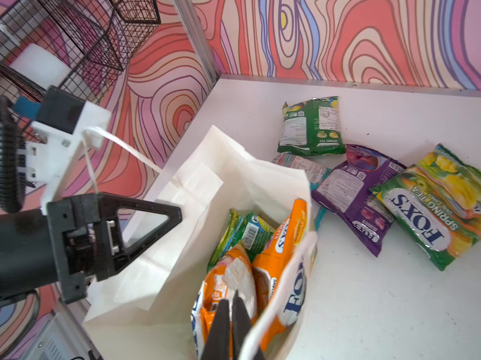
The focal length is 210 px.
How wide does the barcoded green pouch seen at <312, 125> measure? Roughly is fine. Spell it out. -> twelve centimetres
Work out how far the barcoded green pouch seen at <312, 125> is from the purple pouch seen at <343, 193>. Roughly is fine. Spell it out. -> seventeen centimetres
